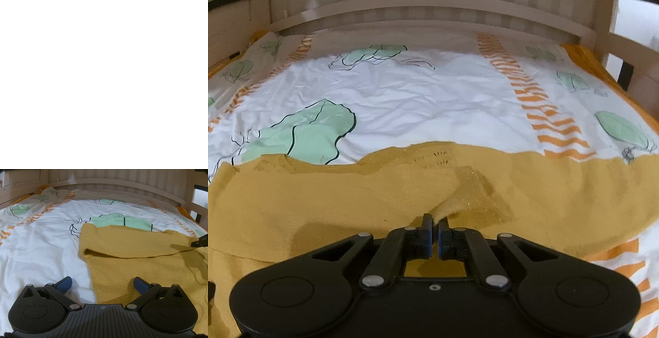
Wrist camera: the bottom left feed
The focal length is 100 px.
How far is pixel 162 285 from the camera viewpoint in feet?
0.373

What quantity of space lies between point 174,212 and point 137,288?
98.4cm

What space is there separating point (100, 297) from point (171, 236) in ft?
0.907

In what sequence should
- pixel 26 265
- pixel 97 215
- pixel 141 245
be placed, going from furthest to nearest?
pixel 97 215, pixel 141 245, pixel 26 265

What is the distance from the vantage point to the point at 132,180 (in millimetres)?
793

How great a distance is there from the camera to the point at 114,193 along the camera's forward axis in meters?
0.848

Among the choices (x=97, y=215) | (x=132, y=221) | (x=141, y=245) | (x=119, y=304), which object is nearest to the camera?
(x=119, y=304)

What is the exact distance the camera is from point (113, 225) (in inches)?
11.05

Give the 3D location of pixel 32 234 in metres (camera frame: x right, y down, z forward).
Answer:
(-0.185, -0.056, 0.199)

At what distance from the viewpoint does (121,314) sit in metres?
0.053

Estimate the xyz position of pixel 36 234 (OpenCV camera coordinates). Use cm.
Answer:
(-16.6, -5.3, 19.7)

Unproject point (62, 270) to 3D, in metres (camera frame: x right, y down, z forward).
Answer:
(-0.058, 0.021, 0.131)

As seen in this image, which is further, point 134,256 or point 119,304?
point 134,256

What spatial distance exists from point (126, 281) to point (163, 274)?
65 millimetres

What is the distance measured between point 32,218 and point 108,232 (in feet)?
1.255

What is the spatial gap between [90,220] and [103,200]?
0.489 m

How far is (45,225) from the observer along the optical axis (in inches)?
10.15

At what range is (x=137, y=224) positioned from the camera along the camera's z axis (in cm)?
29.8

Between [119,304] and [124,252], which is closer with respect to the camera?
[119,304]

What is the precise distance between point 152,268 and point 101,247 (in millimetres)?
94

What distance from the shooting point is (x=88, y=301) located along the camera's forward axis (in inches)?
3.90

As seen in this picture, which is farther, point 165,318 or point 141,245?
point 141,245

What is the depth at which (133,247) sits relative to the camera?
182 millimetres
